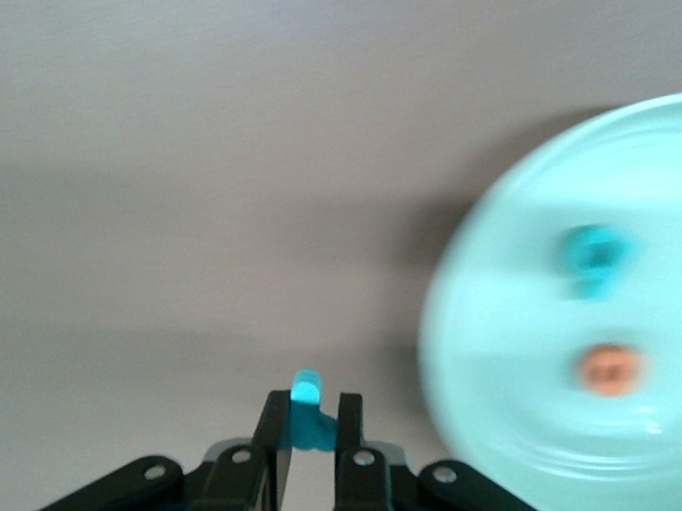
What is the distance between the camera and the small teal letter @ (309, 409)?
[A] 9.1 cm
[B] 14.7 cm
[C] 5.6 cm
B
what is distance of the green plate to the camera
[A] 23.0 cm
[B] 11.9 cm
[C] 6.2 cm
A
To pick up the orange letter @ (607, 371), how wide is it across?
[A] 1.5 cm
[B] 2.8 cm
B
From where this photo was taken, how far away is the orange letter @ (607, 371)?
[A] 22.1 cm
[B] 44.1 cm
A
